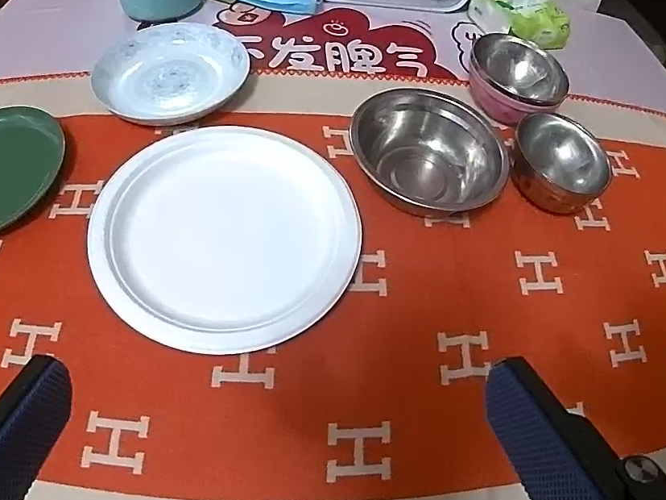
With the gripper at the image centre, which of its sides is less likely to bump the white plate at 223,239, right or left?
right
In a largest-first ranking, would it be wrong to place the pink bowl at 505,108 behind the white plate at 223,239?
no
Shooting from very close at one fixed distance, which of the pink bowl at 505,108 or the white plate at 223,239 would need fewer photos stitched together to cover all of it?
the pink bowl
